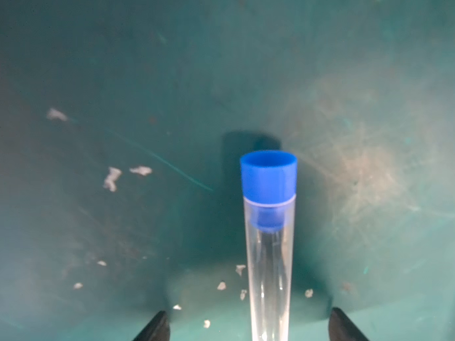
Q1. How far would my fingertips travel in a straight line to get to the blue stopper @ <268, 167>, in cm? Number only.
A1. 6.5

